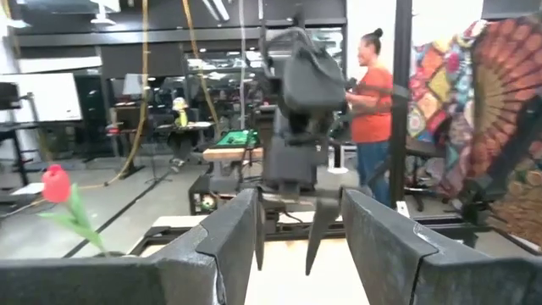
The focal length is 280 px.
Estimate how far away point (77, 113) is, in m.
4.597
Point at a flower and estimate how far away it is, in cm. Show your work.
Position in the image: (55, 178)
Endpoints: (55, 164), (57, 202)
Apparent span = sqrt((57 - 55)**2 + (202 - 164)**2) = 38 px
Physical span ~ 5.4 cm
Depth = focal length * physical span / apparent span = 280 * 5.4 / 38 = 39.8 cm
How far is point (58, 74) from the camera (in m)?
4.487
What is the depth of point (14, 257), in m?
2.290
